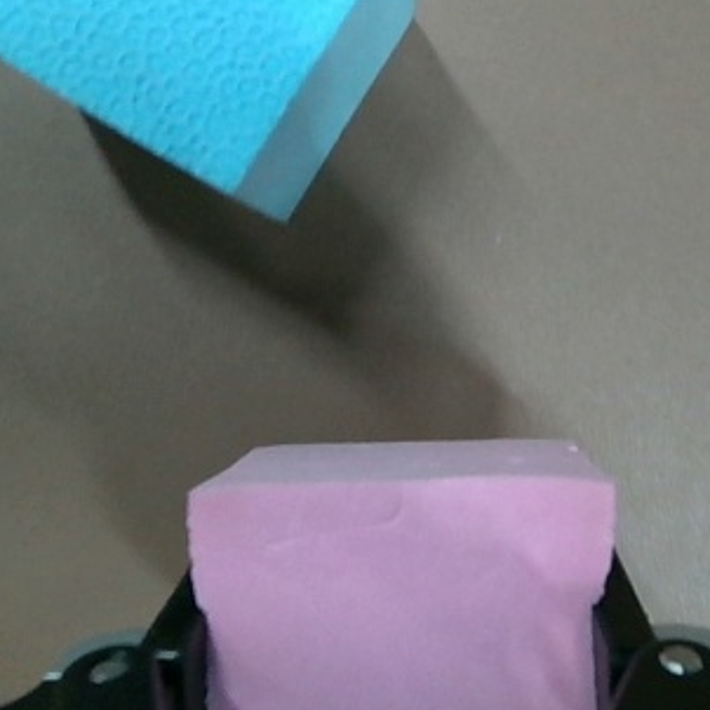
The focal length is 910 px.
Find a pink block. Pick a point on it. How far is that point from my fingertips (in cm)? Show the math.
Where the fingertips would meet: at (410, 572), depth ≈ 16.4 cm
Pink block: at (400, 595), depth ≈ 12.5 cm
Ahead = object depth - fingertip depth = 12.5 - 16.4 = -3.9 cm
Right of the fingertips ≈ 0.1 cm
Down from the fingertips ≈ -1.1 cm
Total distance = √(ahead² + right² + down²) = √((-3.9)² + 0.1² + (-1.1)²) = 4.1 cm
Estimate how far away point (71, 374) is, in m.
0.21
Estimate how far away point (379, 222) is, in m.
0.21
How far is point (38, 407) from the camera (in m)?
0.21
